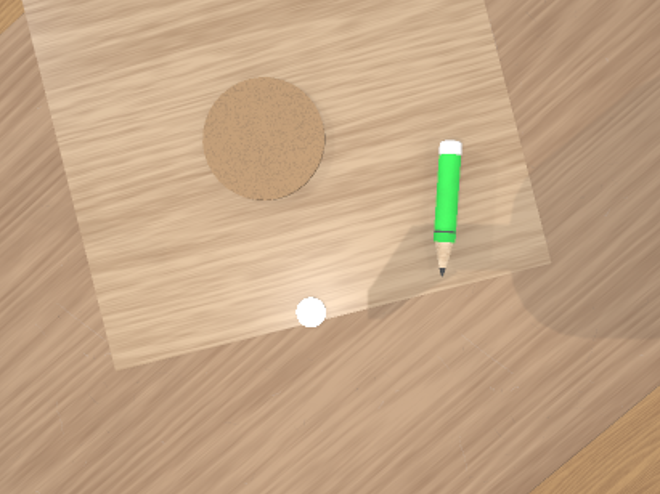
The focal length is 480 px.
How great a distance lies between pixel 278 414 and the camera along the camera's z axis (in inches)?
14.54

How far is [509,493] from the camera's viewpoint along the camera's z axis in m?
0.354

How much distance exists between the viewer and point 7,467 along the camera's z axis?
1.274 ft

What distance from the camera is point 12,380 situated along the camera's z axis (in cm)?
38.8

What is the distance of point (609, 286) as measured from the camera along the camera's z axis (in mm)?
347

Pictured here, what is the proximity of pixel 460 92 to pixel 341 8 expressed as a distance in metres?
0.109

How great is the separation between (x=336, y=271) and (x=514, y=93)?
18.7 cm

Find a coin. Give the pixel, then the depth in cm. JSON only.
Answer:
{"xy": [310, 311], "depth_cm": 36.4}

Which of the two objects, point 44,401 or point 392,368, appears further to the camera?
point 44,401

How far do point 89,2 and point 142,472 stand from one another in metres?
0.365

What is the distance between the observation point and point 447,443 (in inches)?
14.10

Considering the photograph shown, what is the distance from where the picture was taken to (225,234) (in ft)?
1.218

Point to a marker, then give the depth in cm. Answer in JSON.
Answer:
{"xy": [447, 201], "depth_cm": 34.1}

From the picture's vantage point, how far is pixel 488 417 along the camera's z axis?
0.355 m

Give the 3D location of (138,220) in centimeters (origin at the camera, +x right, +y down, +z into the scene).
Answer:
(-14.7, -2.0, 37.7)

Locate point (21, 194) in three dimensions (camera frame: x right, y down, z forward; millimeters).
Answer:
(-240, -40, 386)

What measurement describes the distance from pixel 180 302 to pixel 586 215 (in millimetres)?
312

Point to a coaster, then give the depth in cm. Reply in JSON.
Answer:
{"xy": [264, 138], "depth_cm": 36.4}
